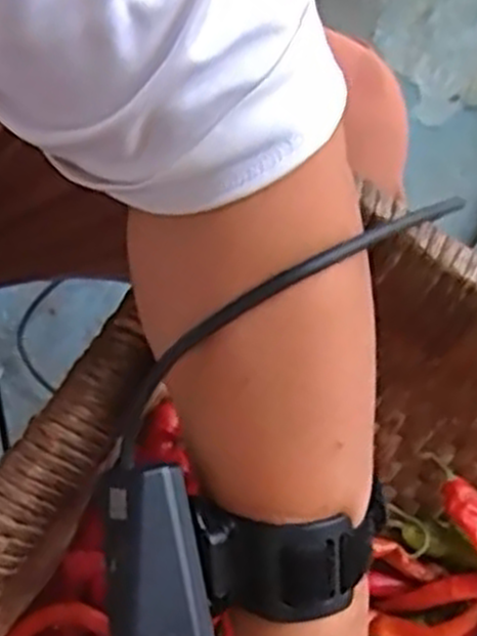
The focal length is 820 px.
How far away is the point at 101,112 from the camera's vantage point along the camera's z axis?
9.24 inches

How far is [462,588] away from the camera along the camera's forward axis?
36.3cm

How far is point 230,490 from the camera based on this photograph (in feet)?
0.927

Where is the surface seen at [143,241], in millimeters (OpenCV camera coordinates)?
(-33, -26, 289)

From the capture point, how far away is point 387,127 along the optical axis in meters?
0.363

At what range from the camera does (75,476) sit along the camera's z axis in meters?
0.310

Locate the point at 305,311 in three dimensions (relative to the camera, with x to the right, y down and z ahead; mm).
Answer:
(21, -1, 269)

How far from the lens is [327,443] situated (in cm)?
27.3

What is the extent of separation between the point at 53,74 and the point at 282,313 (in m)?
0.098

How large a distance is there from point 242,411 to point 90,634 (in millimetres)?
171

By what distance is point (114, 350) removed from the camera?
31.3 centimetres

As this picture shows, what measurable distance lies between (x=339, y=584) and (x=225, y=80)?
168 millimetres

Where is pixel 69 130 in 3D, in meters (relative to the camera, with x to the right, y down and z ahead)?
(-0.050, -0.054, 0.248)

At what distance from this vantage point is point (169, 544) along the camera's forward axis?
0.272 metres

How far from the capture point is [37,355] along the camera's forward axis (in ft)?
2.423
